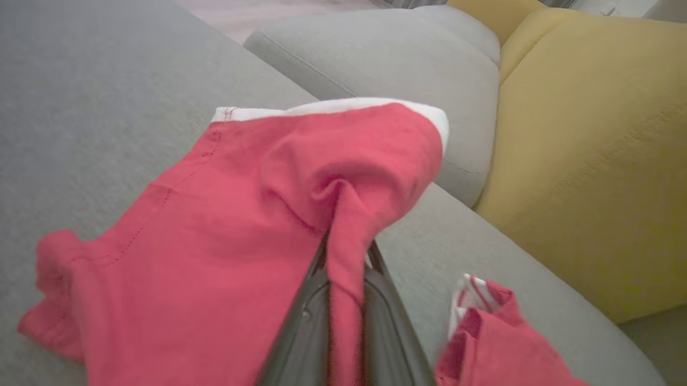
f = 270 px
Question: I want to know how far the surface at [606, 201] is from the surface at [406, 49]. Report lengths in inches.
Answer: 21.5

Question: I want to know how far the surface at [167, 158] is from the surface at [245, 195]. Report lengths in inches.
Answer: 3.5

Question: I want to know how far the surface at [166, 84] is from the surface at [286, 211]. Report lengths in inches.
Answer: 8.1

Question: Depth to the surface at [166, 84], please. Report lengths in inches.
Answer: 9.1

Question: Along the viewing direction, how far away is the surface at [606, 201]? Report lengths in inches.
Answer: 13.4

